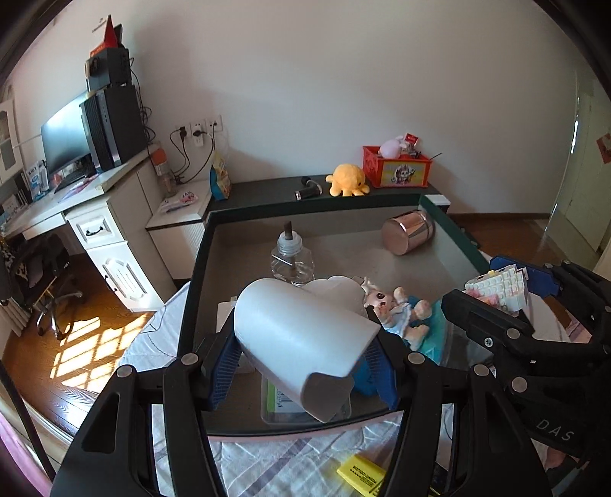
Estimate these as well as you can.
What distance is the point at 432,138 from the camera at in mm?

About 1132 millimeters

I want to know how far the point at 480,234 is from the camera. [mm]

About 1404 millimeters

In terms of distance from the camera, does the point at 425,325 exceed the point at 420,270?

No

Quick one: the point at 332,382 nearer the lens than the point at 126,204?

Yes

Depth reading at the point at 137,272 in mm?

About 851 millimeters

